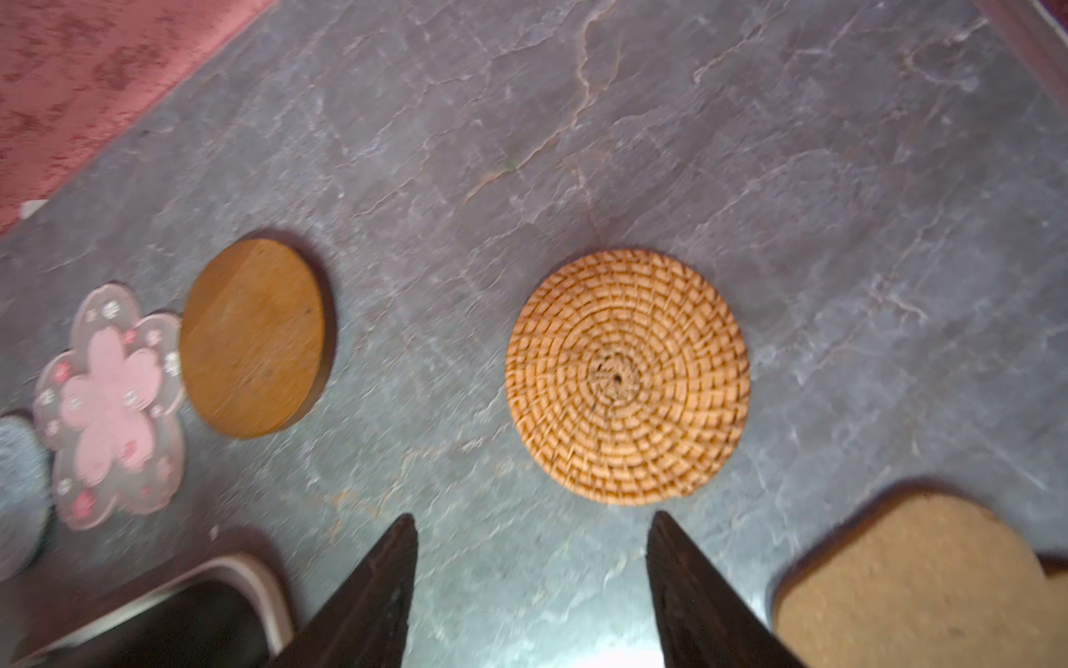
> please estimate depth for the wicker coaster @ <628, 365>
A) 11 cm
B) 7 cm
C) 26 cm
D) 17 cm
D
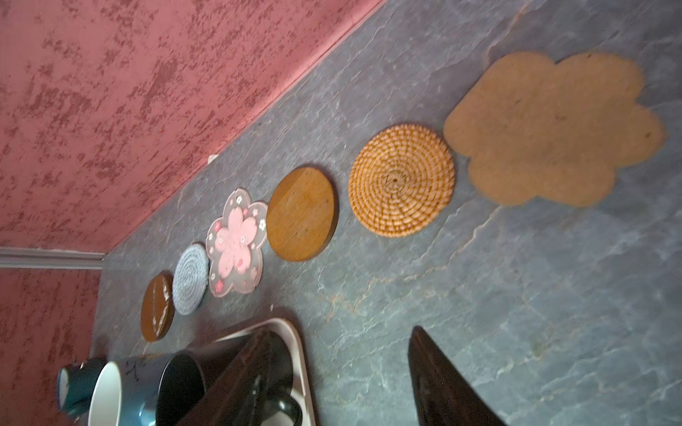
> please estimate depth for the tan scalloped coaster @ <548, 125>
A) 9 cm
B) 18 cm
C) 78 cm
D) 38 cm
B
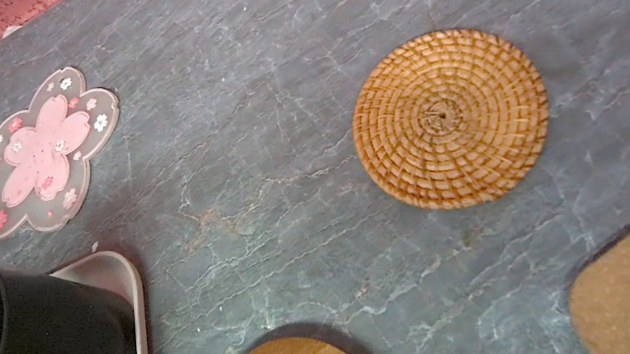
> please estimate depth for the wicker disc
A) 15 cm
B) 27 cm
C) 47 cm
B
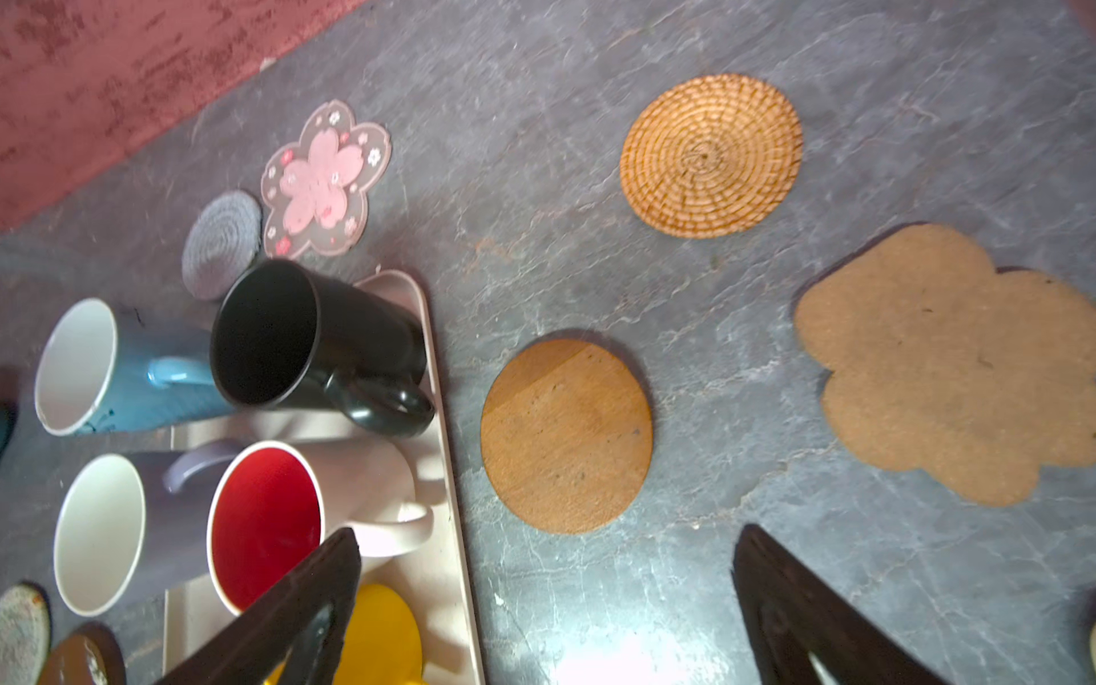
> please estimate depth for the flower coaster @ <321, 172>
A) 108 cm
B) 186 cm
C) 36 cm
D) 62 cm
C
